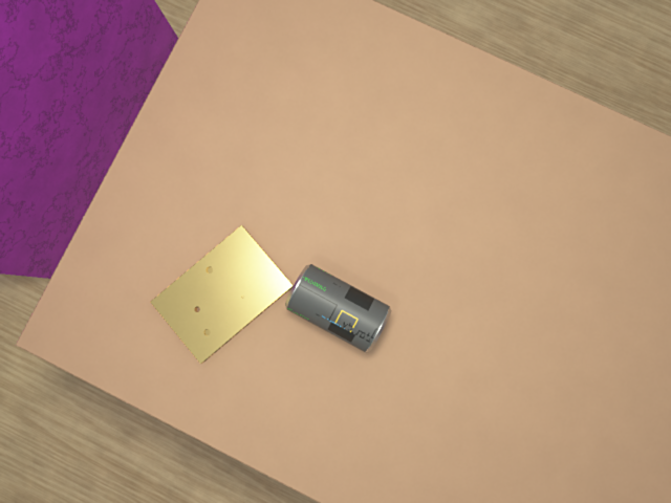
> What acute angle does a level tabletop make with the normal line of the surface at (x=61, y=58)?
0°.
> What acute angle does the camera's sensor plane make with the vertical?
84°.
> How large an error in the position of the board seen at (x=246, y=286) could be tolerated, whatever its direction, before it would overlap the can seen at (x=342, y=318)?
0.5cm.
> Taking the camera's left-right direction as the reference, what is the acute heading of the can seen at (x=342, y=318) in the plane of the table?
28°.
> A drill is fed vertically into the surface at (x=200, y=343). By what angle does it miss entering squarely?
0°.
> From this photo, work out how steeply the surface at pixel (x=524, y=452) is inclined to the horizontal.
0°.
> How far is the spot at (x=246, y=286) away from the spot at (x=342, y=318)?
14.1cm.
